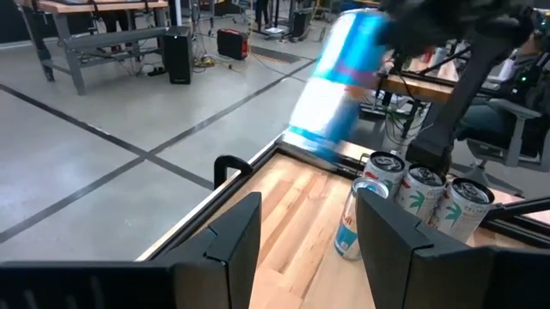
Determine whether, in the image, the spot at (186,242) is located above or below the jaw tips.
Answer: Below.
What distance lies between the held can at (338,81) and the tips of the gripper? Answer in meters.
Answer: ~0.156 metres.
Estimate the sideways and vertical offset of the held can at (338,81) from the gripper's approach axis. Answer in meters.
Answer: Right: 0.041 metres, up: 0.035 metres.
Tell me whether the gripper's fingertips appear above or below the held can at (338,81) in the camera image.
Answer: Below.
